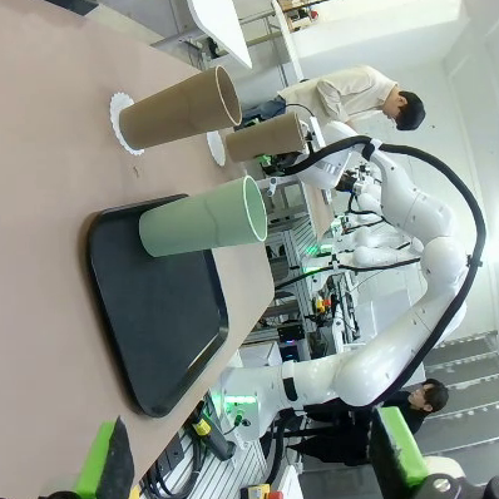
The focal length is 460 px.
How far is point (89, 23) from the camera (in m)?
0.575
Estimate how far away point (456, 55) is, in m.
4.155
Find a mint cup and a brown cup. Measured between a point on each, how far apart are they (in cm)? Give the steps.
Mint cup: at (227, 216), depth ≈ 54.8 cm
Brown cup: at (199, 104), depth ≈ 55.9 cm
Gap across the image ≈ 14.9 cm
Depth gap = 55.9 − 54.8 = 1.1 cm
Straight-line distance = √(gap across the image² + depth gap²) = √(14.9² + 1.1²) = 14.9 cm
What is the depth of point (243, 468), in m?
1.123
